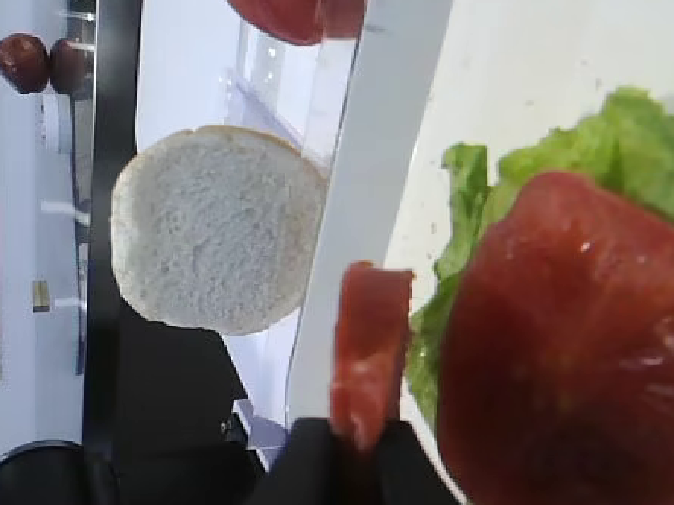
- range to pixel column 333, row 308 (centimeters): 27.1
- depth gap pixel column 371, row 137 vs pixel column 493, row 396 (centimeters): 9.3
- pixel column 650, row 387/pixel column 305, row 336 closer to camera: pixel column 650, row 387
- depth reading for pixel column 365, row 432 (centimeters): 10.6
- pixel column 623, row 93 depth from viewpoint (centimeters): 13.3
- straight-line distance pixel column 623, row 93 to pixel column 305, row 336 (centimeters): 16.7
